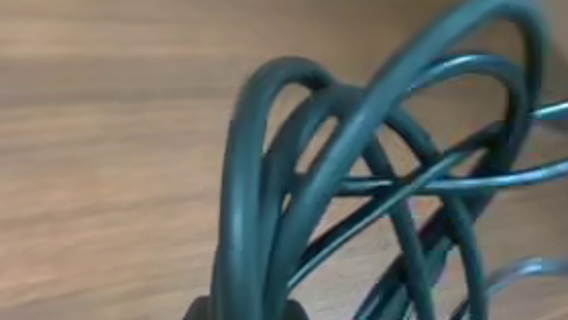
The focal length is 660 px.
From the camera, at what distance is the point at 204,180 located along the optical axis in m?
0.536

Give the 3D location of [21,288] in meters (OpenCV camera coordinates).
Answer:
(-0.167, 0.081, 0.417)

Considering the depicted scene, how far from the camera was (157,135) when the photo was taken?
0.541 m

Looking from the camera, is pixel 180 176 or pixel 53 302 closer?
pixel 53 302

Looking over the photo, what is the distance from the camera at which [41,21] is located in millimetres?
552

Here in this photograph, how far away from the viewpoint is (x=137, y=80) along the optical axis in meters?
0.566

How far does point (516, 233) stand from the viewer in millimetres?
690

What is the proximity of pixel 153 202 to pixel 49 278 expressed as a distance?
0.100 meters

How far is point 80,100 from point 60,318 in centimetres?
18.3

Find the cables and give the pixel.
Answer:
(249, 219)

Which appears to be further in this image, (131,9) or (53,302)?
(131,9)

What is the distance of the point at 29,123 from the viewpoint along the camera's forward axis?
48.8 cm

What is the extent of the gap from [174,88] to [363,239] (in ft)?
0.694

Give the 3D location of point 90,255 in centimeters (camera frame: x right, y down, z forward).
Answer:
(-13.3, 6.5, 45.3)

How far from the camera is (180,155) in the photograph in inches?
21.28

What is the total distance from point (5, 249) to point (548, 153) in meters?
0.629

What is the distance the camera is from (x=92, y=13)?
1.925 feet

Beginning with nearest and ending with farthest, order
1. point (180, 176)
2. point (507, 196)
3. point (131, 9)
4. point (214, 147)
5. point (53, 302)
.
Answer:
point (53, 302) < point (180, 176) < point (214, 147) < point (131, 9) < point (507, 196)
